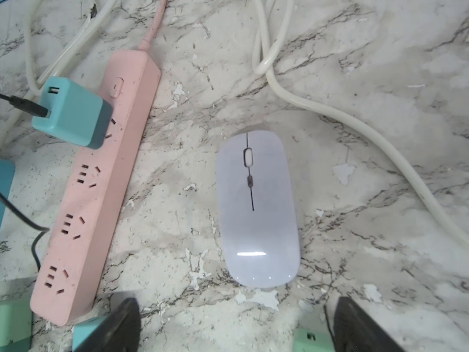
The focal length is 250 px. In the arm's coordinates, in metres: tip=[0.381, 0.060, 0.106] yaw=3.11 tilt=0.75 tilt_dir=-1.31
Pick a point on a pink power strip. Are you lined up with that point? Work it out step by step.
Pink power strip: pixel (93, 199)
Where the gripper would land, going straight down: (260, 282)
Error right in the image ≈ -0.139 m
Error up in the image ≈ 0.057 m
Image right, in the arm's axes = (cos(yaw), sin(yaw)) = (cos(3.11), sin(3.11)) = (-1.000, 0.032)
Image up, in the arm's axes = (-sin(yaw), cos(yaw)) = (-0.032, -1.000)
Move = error right × image right + error up × image up = -0.139 × (-1.000, 0.032) + 0.057 × (-0.032, -1.000) = (0.137, -0.061) m
Goal = tip + move = (0.381, 0.060) + (0.137, -0.061) = (0.518, -0.001) m
Length of the move = √(0.137² + (-0.061)²) = 0.150 m
Lined up (within 0.02 m)? 0.150 ≥ 0.02, so no
